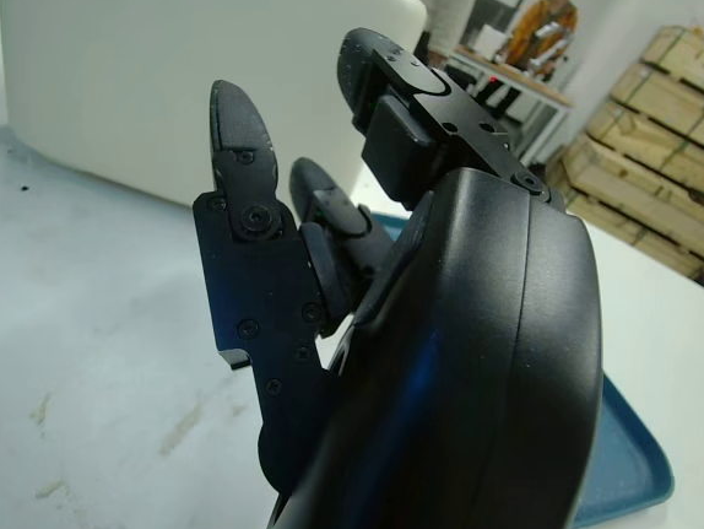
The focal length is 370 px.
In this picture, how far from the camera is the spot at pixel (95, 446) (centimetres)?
13.9 cm

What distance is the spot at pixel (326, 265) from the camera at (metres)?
0.083 m

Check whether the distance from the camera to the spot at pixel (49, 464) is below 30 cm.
yes

